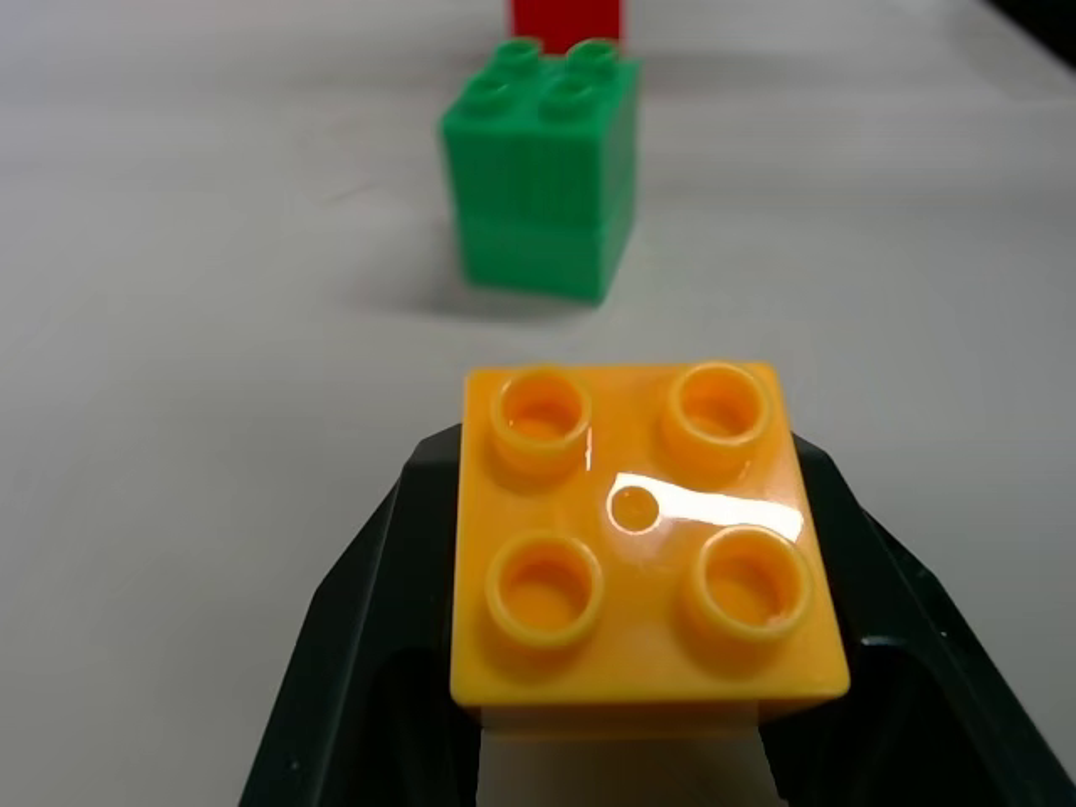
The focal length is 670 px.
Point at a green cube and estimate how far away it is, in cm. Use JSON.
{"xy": [542, 168], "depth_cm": 13.2}
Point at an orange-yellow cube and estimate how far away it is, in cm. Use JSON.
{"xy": [643, 545], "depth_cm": 6.3}
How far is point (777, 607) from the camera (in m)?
0.06
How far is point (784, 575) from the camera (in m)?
0.06
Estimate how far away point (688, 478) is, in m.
0.07
